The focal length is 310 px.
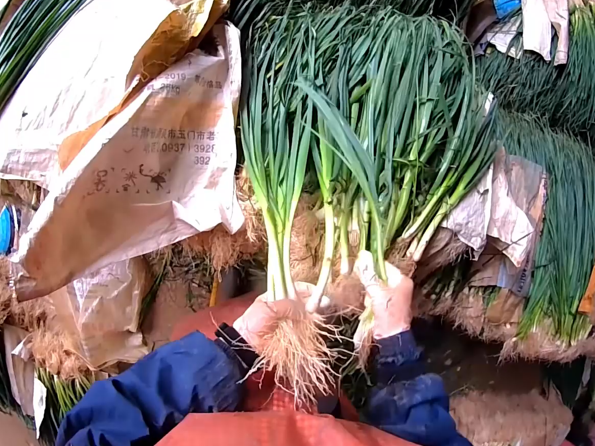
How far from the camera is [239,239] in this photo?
63.9 centimetres

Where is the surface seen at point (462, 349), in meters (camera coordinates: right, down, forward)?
(0.865, 0.673, 1.397)

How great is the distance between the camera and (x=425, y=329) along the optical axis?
1.34m

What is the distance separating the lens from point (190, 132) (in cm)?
60.3

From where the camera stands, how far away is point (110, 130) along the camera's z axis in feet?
1.44

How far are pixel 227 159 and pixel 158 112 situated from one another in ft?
0.55

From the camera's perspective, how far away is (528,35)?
0.98 metres

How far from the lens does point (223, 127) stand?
0.61 m

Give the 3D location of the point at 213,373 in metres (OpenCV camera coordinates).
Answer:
(-0.093, 0.162, 0.304)

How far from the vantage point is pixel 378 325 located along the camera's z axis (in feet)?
1.25

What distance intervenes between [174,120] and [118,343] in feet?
3.19

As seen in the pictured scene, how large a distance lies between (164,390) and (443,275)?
2.534 ft

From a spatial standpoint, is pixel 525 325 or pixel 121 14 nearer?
pixel 121 14

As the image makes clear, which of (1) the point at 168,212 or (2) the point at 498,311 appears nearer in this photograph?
(1) the point at 168,212

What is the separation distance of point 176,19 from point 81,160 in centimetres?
34.0

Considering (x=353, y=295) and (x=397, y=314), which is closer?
(x=397, y=314)

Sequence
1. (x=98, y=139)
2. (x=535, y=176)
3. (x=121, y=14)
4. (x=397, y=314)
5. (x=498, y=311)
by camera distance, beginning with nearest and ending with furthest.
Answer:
(x=397, y=314) < (x=98, y=139) < (x=121, y=14) < (x=498, y=311) < (x=535, y=176)

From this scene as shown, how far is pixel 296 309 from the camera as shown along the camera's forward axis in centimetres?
39.3

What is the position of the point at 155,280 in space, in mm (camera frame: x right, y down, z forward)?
(-567, 225, 1141)

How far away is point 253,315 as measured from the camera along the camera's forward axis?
1.209ft

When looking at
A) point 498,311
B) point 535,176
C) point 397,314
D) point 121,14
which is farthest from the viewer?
point 535,176

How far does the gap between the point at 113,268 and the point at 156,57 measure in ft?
2.73

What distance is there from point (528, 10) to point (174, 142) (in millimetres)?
1706
